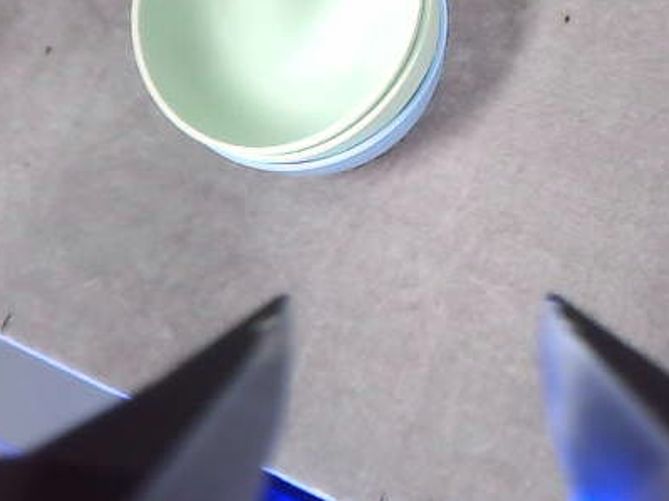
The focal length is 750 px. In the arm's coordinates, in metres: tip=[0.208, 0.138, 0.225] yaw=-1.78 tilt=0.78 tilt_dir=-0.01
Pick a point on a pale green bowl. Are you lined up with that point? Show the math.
Pale green bowl: pixel (277, 20)
Spot straight below the gripper: (505, 415)
Offset right in the image ≈ -0.108 m
Offset up in the image ≈ 0.190 m
Image right, in the arm's axes = (cos(yaw), sin(yaw)) = (cos(-1.78), sin(-1.78)) = (-0.208, -0.978)
Image up, in the arm's axes = (-sin(yaw), cos(yaw)) = (0.978, -0.208)
Move = offset right * image right + offset up * image up = -0.108 * (-0.208, -0.978) + 0.190 * (0.978, -0.208) = (0.208, 0.066) m
Target = tip + move = (0.208, 0.138) + (0.208, 0.066) = (0.416, 0.204) m
Distance to move = sqrt(0.208^2 + 0.066^2) = 0.218 m
Lined up (within 0.02 m)? 0.218 >= 0.02, so no
